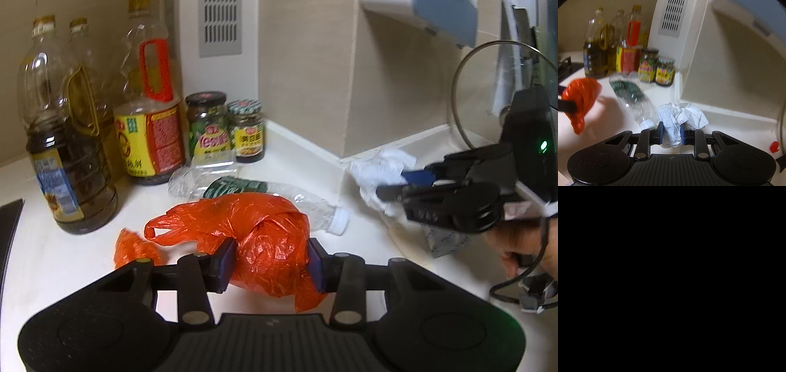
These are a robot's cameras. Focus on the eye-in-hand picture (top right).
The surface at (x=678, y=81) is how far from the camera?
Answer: I'd say 11.3 in.
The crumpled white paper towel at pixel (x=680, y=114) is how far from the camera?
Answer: I'd say 5.3 in.
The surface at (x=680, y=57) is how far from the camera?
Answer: I'd say 15.2 in.
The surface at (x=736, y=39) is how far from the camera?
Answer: I'd say 5.9 in.
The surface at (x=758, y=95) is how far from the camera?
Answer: I'd say 8.2 in.
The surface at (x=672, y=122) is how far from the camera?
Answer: I'd say 4.9 in.
